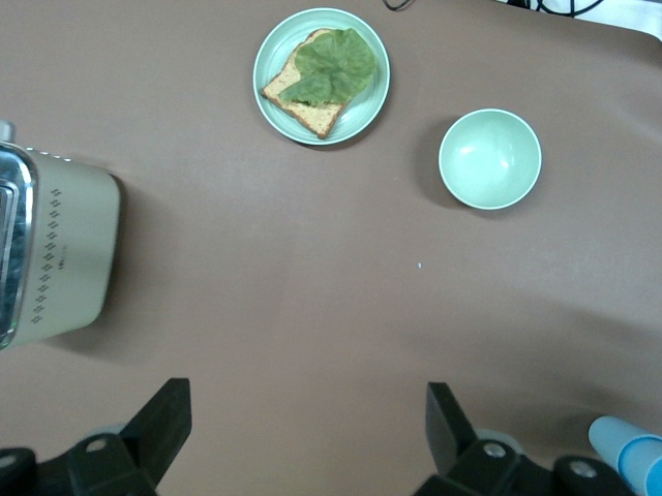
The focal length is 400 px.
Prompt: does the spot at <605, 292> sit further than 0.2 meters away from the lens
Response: yes

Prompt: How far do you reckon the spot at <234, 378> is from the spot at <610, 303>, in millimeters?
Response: 572 millimeters

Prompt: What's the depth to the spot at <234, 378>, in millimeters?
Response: Depth: 621 millimeters.

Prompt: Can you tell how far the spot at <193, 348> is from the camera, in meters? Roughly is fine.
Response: I'd estimate 0.62 meters.

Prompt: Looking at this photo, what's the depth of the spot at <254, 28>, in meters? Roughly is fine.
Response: 0.61 meters or so.

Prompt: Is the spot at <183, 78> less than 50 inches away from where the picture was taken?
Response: yes

